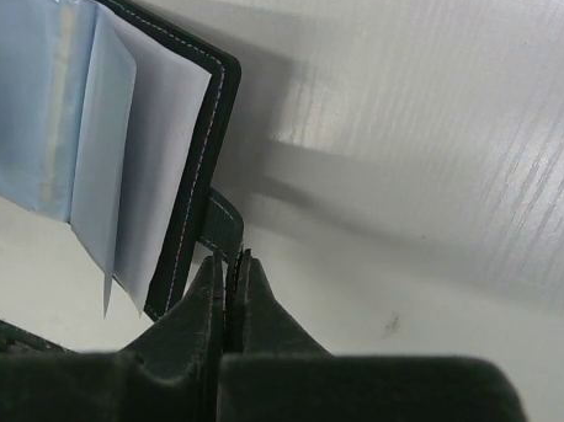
If I'm looking through this camera, how far away is the spot at pixel <333, 169>? Use m. Reply in plain English.
It's 0.169 meters away.
Which is at a greater distance from the camera, the spot at pixel <108, 91> or the spot at pixel <466, 394>? Reply in plain English.
The spot at pixel <108, 91> is further.
Depth-wise, which is further back, the spot at pixel <506, 192> or the spot at pixel <14, 123>? Reply in plain English.
the spot at pixel <14, 123>
Which one's nearer, the spot at pixel <323, 166> or the spot at pixel <40, 199>? Reply in plain English.
The closer one is the spot at pixel <323, 166>.
